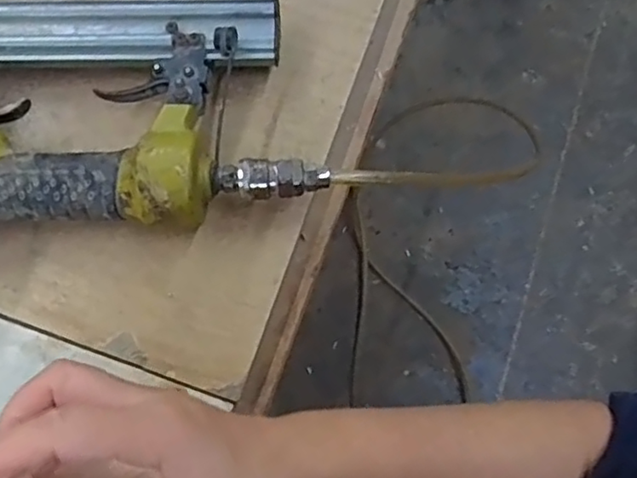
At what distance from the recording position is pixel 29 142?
37.9cm

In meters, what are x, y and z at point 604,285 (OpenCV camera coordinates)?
(0.460, 0.073, 1.010)

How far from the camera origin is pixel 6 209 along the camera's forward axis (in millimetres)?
330

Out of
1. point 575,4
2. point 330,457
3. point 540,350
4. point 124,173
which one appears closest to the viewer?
point 330,457

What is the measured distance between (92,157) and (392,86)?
0.823m

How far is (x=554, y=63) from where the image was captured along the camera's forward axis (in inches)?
42.41

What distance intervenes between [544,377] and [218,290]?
0.767 m

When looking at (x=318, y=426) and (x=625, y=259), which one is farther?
(x=625, y=259)

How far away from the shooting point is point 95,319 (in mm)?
357

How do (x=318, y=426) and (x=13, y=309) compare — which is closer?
(x=318, y=426)

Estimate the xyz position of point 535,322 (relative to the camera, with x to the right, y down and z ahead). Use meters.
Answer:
(0.344, 0.132, 0.998)

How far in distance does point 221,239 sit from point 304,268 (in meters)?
0.051

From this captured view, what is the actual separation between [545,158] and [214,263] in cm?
83.2

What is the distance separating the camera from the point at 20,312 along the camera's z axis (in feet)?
1.181

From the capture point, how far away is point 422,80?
42.74 inches

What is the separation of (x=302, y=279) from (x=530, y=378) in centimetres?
73.2

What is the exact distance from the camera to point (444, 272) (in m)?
1.025

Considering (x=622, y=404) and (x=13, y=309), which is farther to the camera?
(x=13, y=309)

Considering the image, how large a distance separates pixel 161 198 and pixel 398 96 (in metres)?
0.822

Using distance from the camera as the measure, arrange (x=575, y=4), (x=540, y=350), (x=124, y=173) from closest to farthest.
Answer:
(x=124, y=173)
(x=540, y=350)
(x=575, y=4)

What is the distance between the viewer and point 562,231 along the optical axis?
1021mm

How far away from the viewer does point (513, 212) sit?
1024mm

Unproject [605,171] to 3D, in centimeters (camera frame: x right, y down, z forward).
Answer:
(47.5, -11.3, 103.2)
